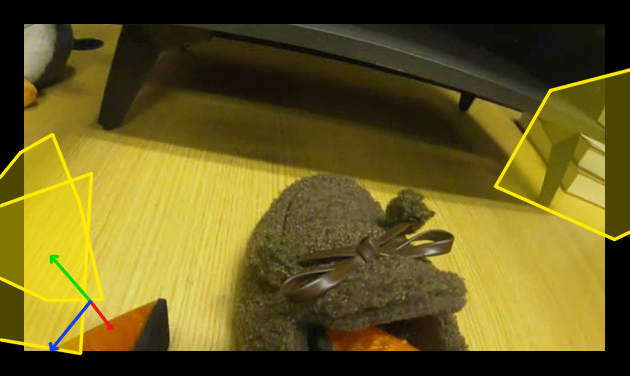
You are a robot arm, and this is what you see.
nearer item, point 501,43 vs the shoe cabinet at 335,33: The shoe cabinet at 335,33.
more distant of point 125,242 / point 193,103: Point 193,103.
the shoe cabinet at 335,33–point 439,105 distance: 368mm.
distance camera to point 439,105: 534mm.
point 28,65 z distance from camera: 236mm.
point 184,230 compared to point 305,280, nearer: Point 305,280.
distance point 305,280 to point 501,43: 535mm.
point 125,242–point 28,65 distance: 235mm.
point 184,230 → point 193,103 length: 184mm.
